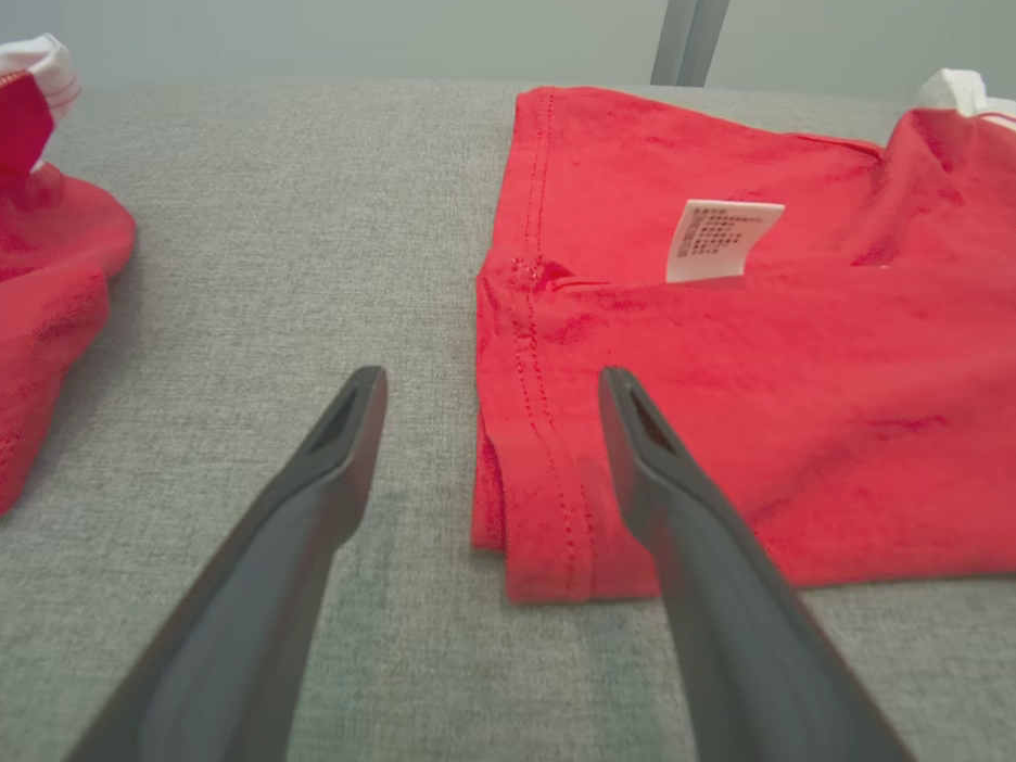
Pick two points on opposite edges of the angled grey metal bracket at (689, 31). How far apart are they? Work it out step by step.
Actual size: about 6.1 cm
Edges: (662, 26), (718, 37)
Size in the image = sqrt((718 - 662)^2 + (37 - 26)^2) = 57 px
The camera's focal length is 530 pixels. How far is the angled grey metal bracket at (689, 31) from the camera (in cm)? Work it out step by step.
Depth = focal length * actual size / size in the image = 530 * 6.1 / 57 = 56.7 cm
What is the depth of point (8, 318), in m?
0.12
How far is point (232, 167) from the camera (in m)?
0.22
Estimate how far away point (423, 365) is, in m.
0.15
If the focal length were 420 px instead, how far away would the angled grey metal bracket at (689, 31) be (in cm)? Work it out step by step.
Depth = focal length * actual size / size in the image = 420 * 6.1 / 57 = 44.9 cm
